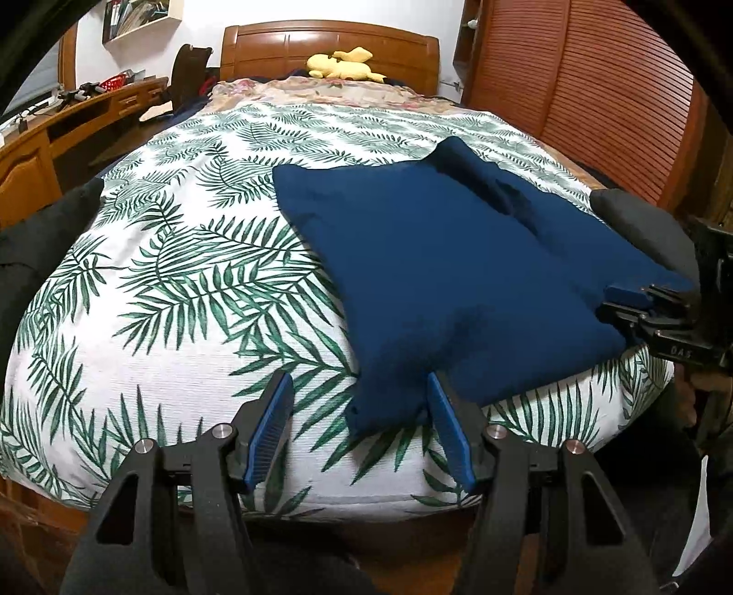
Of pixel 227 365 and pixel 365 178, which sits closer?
pixel 227 365

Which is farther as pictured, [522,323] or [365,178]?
[365,178]

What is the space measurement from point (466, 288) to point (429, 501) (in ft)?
0.402

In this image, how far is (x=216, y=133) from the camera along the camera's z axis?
0.450m

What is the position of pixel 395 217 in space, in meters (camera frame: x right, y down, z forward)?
(0.029, -0.074, 0.221)

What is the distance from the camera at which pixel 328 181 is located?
27.4 cm

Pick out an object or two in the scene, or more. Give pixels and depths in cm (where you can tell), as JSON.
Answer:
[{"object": "wooden headboard", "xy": [330, 51]}, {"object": "large dark blue garment", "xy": [449, 275], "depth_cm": 17.3}, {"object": "white leaf-print cover", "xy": [183, 275], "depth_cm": 15.8}]

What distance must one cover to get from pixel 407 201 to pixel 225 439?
236mm

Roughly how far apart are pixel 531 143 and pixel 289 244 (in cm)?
86.4

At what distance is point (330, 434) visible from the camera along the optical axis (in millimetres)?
108

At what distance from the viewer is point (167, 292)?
0.142 m

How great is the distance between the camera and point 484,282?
0.173 m

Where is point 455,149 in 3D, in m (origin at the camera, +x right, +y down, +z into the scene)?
(0.111, -0.184, 0.276)

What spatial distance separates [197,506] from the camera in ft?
0.142

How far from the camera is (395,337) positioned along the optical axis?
0.430ft

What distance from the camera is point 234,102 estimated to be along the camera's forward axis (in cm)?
80.1

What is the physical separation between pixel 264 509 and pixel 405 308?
0.118 m

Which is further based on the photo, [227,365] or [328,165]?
[328,165]
